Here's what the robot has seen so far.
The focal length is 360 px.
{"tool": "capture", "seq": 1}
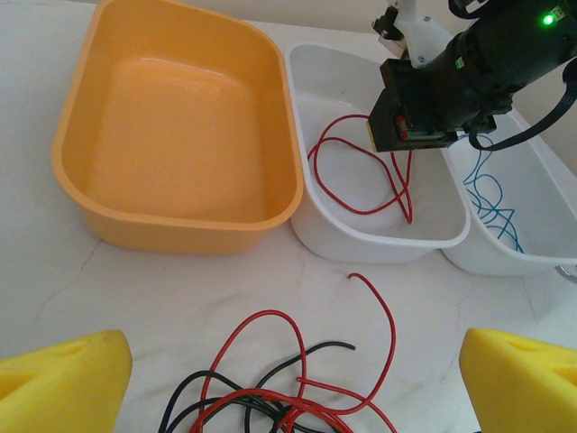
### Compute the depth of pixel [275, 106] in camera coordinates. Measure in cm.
~33.2 cm.

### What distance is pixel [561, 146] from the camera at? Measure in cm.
~64.6 cm.

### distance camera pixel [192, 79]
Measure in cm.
~37.2 cm.

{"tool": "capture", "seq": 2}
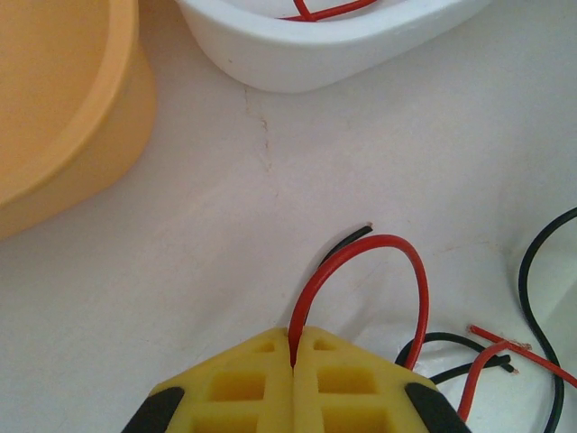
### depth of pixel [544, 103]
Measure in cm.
~16.4 cm.

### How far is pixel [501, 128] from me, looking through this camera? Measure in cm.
~16.1 cm.

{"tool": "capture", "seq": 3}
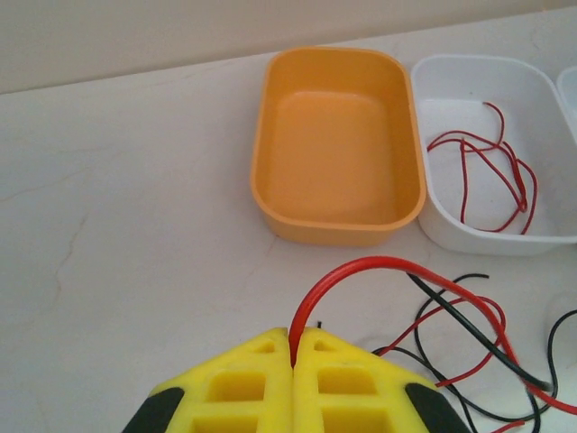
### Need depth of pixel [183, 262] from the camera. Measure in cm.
~35.7 cm.

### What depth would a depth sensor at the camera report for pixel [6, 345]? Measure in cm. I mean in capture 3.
~31.6 cm.

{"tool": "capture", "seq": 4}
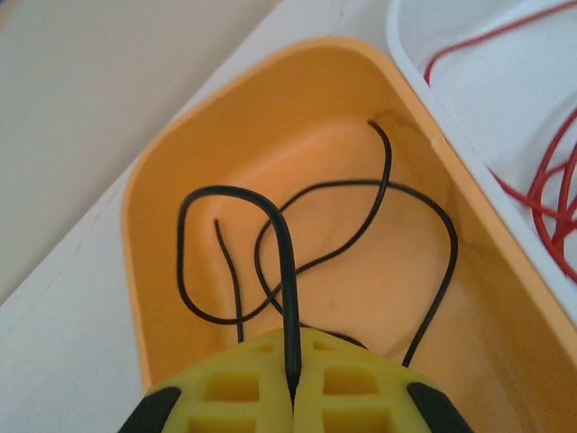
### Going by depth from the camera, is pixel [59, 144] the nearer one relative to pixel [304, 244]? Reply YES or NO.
NO.

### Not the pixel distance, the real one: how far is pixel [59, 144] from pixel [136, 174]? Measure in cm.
~11.5 cm.

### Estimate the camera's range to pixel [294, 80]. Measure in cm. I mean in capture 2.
~13.0 cm.

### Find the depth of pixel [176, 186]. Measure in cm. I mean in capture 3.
~40.1 cm.

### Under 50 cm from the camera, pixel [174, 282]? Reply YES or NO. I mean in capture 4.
YES.

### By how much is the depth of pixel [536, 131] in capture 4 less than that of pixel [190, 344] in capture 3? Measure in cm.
13.9 cm.

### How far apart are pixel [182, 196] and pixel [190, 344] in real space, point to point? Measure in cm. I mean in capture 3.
~16.1 cm.

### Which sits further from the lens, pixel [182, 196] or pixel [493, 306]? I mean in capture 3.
Pixel [182, 196].

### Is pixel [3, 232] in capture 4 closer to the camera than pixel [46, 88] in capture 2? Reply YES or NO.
NO.

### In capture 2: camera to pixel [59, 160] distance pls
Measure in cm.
~8.0 cm.

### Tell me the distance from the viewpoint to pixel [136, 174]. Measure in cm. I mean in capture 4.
~20.5 cm.

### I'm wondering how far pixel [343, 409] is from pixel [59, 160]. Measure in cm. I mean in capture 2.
~7.9 cm.

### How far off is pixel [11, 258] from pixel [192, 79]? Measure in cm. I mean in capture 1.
~23.7 cm.

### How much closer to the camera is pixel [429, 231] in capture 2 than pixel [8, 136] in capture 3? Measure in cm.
27.9 cm.

